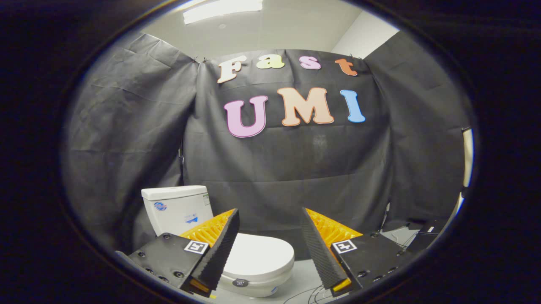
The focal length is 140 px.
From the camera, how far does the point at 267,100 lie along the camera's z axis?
0.816m

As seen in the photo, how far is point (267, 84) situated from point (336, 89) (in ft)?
1.607

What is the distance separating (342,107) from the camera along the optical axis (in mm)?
792

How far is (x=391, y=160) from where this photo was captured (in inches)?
29.31

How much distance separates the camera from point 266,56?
84.7cm

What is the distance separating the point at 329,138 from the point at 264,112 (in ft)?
1.446

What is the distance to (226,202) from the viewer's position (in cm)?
79.5

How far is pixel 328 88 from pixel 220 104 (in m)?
0.773

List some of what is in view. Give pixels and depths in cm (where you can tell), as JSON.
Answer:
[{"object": "tank", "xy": [175, 208], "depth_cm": 41.8}, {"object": "toilet", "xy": [253, 262]}]

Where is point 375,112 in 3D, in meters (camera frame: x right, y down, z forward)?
(0.777, -0.398, 0.784)

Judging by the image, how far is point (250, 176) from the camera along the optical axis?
80.7 cm

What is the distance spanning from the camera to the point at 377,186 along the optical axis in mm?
738

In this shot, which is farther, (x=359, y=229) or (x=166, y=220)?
(x=359, y=229)

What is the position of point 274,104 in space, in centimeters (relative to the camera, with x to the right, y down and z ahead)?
(0.4, -37.9, 81.0)

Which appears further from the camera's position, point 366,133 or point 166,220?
point 366,133

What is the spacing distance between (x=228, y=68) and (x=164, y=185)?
1097 millimetres

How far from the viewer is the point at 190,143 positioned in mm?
830
